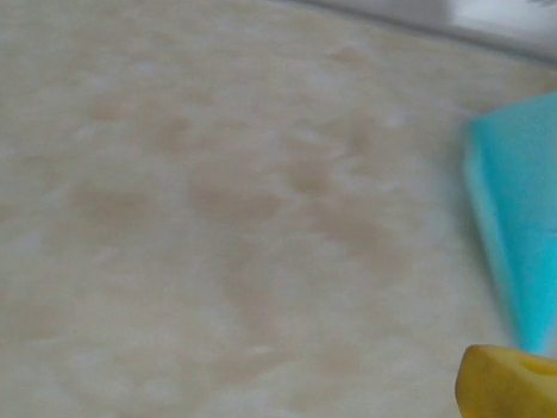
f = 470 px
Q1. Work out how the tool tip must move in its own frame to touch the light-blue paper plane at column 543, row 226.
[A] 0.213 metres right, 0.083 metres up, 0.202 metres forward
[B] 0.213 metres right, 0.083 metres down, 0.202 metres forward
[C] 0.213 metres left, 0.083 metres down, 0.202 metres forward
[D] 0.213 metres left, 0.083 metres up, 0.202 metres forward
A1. [B]

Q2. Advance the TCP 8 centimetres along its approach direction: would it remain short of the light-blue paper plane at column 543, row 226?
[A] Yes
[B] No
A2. [A]

